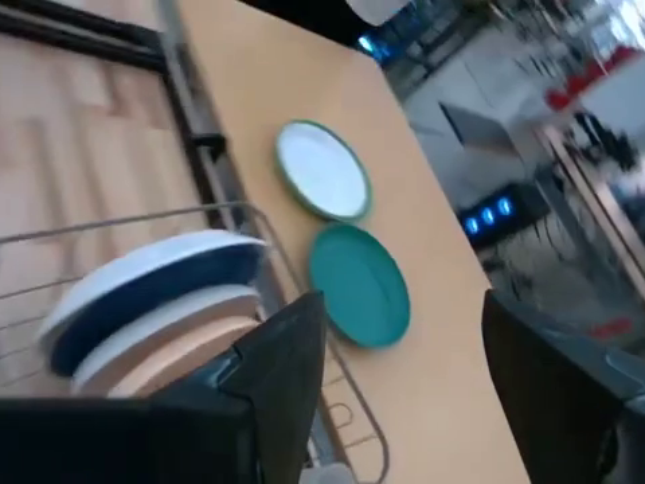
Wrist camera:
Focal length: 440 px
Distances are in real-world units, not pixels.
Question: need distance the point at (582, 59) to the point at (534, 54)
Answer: 34.8 cm

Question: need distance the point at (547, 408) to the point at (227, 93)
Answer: 88.0 cm

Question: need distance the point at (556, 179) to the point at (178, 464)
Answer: 294.1 cm

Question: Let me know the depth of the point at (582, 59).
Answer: 295.8 cm

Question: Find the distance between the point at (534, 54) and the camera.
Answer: 314.9 cm

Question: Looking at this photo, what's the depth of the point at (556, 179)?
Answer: 256.0 cm

